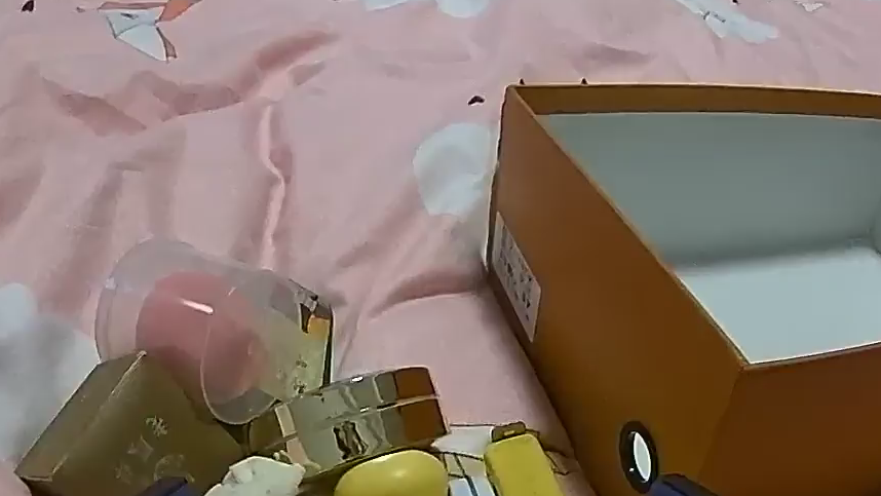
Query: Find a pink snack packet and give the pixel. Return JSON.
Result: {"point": null}
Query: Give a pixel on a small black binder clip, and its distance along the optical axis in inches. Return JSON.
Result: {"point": null, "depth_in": null}
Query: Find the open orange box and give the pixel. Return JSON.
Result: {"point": [860, 429]}
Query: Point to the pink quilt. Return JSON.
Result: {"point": [214, 80]}
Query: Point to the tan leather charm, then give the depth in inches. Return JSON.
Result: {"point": null, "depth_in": null}
